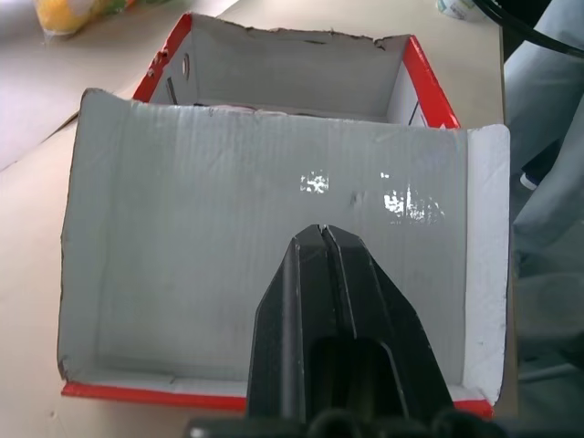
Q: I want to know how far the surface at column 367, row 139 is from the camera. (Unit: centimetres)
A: That's 12.3 centimetres.
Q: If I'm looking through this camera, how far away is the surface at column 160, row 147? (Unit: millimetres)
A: 120 millimetres.
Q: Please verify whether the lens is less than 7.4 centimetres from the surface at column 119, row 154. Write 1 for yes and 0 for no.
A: 0
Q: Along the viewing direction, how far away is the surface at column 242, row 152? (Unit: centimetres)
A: 11.9 centimetres from the camera.
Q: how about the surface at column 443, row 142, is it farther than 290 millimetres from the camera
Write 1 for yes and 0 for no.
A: 0
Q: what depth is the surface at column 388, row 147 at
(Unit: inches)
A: Roughly 4.8 inches.
